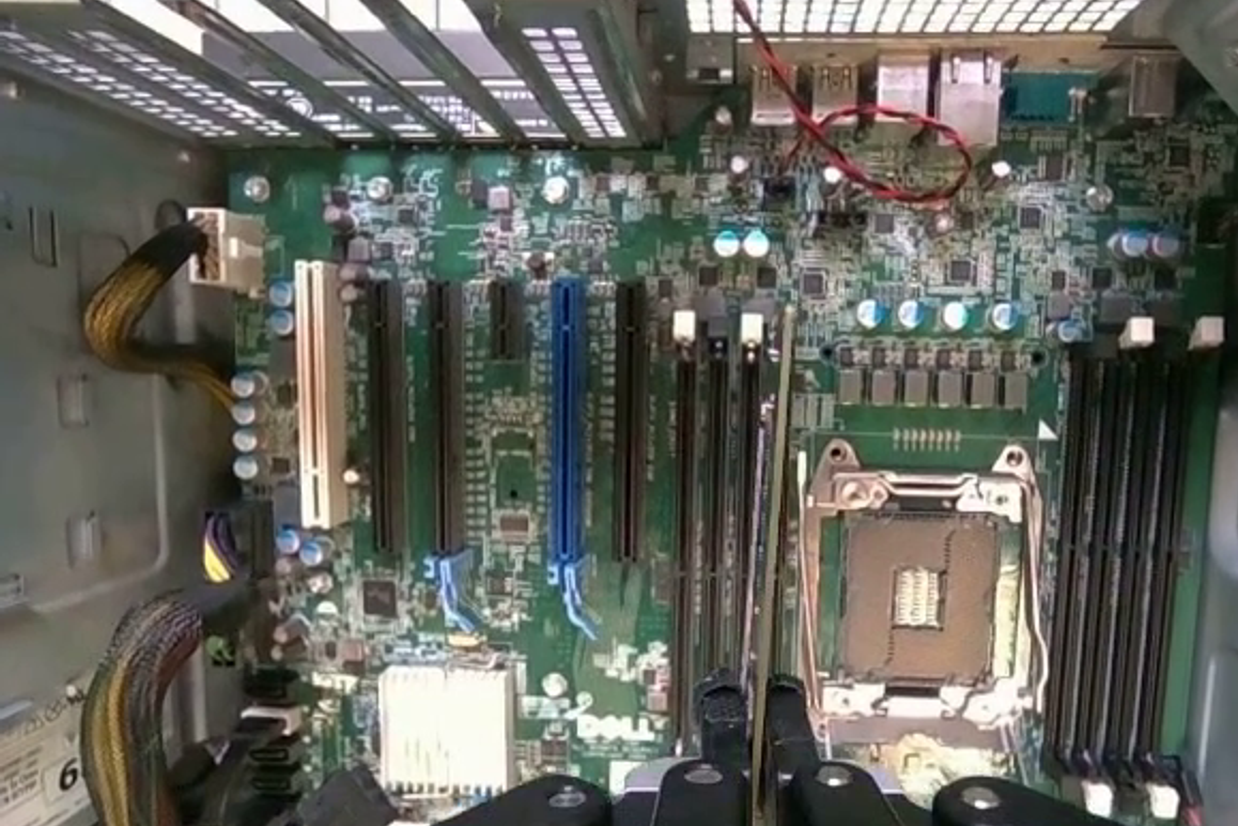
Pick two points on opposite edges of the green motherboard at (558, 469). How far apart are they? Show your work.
Physical span: about 27.6 cm
Opposite edges: (244, 482), (1069, 450)
Apparent span = sqrt((1069 - 244)^2 + (482 - 450)^2) = 826 px
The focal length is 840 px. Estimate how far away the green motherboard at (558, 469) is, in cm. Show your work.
Depth = focal length * physical span / apparent span = 840 * 27.6 / 826 = 28.1 cm
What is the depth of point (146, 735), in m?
0.216
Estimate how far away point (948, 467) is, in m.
0.272
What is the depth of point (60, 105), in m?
0.219
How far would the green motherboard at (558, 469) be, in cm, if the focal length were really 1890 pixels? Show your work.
Depth = focal length * physical span / apparent span = 1890 * 27.6 / 826 = 63.2 cm
